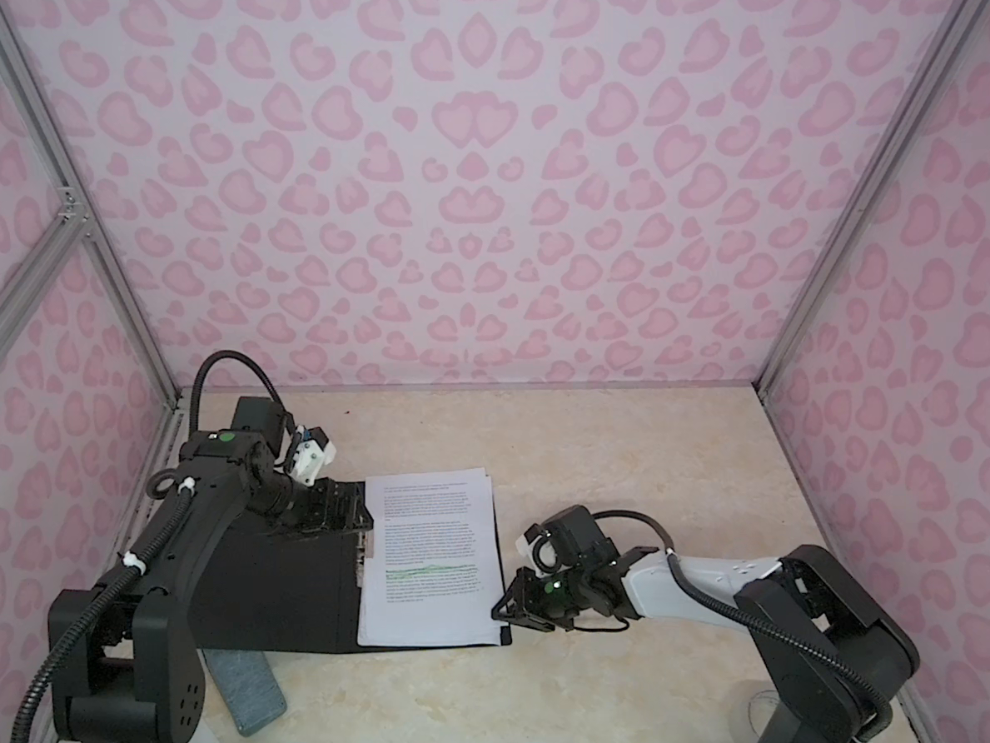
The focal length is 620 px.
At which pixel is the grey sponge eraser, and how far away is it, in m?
(255, 700), 0.826 m
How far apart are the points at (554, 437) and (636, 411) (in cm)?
18.1
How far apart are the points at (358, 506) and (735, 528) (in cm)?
64.6
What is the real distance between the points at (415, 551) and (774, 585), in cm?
58.0
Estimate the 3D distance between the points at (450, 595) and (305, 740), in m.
0.281
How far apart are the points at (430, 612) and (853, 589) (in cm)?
55.8
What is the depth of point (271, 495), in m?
0.718
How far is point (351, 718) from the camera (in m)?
0.840
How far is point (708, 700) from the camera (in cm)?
85.6
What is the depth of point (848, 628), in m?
0.508
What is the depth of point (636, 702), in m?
0.854
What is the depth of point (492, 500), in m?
1.054
